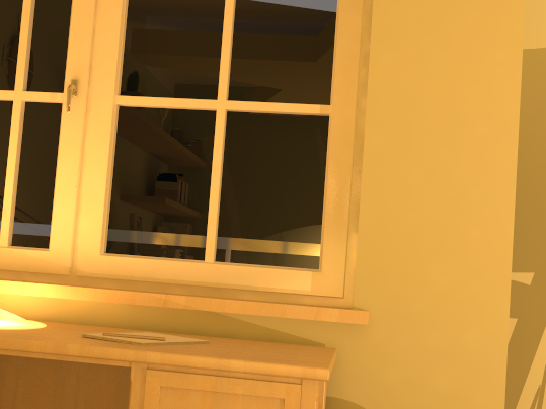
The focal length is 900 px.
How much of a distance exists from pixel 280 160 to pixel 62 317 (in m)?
0.88

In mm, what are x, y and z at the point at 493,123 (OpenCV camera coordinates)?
(671, -249, 2791)

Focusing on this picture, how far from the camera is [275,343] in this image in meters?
2.71

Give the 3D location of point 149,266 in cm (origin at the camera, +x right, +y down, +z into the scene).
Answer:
(-41, 21, 298)

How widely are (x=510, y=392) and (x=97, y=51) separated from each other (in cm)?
237

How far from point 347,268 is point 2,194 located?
1.22 m

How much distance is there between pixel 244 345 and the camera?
2.54 meters

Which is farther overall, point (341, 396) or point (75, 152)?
point (75, 152)

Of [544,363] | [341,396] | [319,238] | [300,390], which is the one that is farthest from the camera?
[544,363]

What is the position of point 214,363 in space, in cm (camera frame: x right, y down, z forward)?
(-14, 37, 210)

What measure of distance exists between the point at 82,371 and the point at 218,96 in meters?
1.01

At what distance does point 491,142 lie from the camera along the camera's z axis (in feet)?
9.14

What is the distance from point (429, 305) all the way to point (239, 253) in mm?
639

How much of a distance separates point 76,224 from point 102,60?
0.57 meters

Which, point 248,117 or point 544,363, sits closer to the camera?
point 248,117

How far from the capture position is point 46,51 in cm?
311

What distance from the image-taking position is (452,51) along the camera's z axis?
2.82 m

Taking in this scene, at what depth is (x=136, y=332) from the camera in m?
2.55

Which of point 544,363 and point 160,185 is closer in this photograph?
point 160,185

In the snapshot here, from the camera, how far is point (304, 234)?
2970mm

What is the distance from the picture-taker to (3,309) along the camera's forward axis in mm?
2886

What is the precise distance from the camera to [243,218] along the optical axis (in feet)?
9.82

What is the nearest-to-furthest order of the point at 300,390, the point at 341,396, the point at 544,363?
the point at 300,390
the point at 341,396
the point at 544,363
